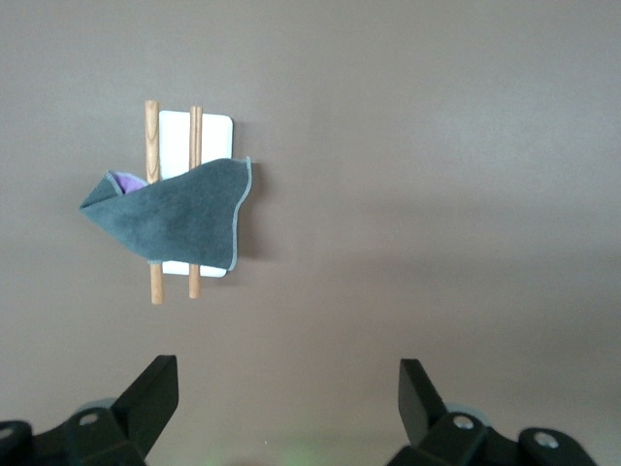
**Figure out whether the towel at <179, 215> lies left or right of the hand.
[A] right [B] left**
[B] left

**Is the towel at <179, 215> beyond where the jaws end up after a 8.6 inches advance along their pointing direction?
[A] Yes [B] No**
[A] Yes

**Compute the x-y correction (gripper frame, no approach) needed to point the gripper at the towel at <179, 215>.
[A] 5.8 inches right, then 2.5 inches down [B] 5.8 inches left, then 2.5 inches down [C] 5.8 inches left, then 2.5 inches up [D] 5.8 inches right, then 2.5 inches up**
[C] 5.8 inches left, then 2.5 inches up

